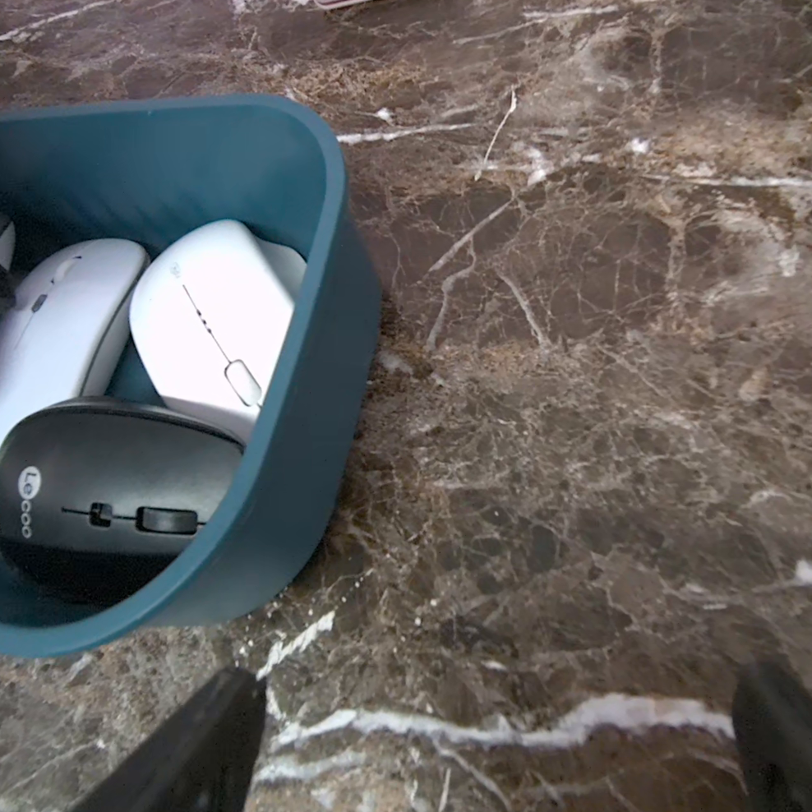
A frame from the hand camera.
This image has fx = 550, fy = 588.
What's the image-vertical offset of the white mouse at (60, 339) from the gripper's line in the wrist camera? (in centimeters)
0.6 up
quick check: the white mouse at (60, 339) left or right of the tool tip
left
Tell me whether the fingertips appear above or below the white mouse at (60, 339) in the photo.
below
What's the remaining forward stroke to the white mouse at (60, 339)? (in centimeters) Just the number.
13.6
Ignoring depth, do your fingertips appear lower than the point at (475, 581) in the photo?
yes
